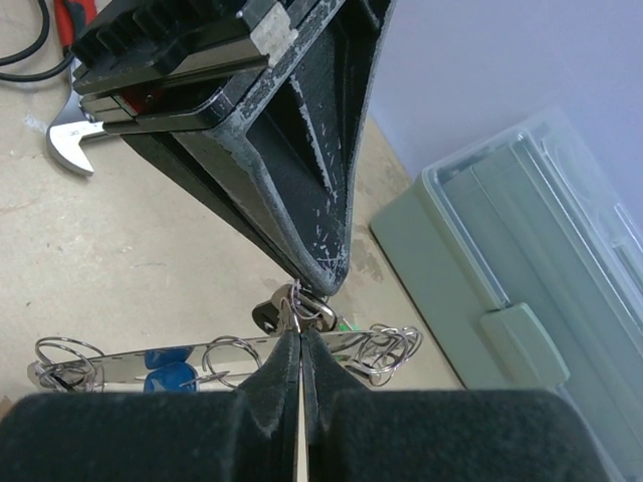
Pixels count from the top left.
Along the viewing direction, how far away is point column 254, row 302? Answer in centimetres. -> I'd say 40.9 cm.
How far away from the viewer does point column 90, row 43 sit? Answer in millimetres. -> The camera is 110 mm from point column 90, row 43.
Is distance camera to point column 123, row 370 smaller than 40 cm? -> yep
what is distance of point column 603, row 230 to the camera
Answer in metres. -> It's 0.443 m away.
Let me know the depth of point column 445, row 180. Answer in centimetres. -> About 48.2 cm.
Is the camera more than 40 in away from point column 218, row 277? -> nope
